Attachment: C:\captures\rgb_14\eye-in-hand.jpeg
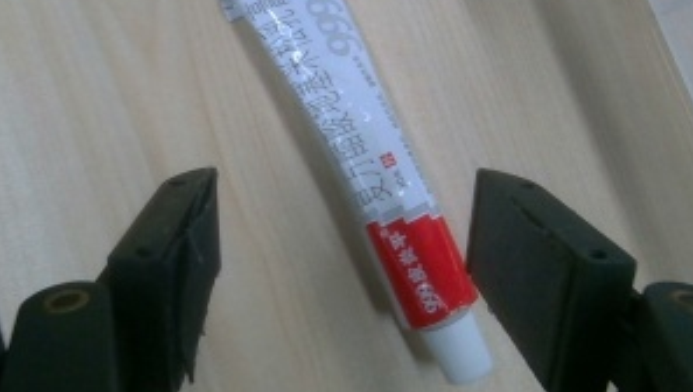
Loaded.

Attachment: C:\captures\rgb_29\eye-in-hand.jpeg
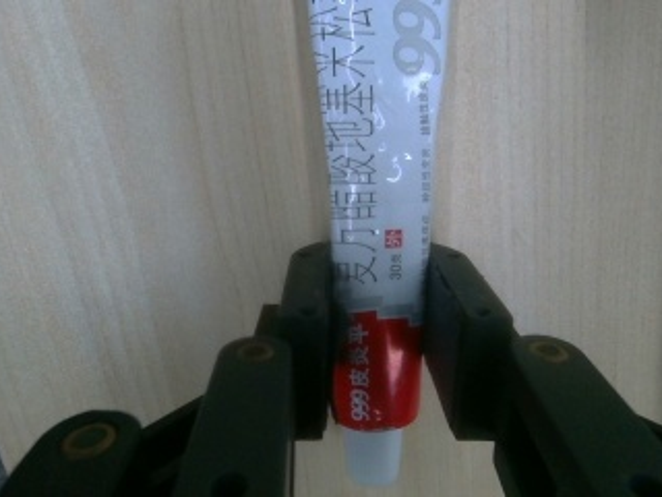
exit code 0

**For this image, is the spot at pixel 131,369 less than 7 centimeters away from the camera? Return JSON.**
{"result": false}

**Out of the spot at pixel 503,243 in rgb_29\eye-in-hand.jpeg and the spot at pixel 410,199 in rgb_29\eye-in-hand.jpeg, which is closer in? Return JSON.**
{"result": "spot at pixel 410,199 in rgb_29\\eye-in-hand.jpeg"}

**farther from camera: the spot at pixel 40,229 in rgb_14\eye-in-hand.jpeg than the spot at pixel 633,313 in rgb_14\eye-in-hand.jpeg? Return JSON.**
{"result": true}

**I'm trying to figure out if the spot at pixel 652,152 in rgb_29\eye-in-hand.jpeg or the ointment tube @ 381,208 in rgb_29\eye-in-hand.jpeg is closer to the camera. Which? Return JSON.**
{"result": "ointment tube @ 381,208 in rgb_29\\eye-in-hand.jpeg"}

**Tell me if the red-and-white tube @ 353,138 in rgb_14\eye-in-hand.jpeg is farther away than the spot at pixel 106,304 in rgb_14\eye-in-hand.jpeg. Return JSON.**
{"result": true}

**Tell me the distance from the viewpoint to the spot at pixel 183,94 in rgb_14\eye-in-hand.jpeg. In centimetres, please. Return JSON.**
{"result_cm": 14.4}

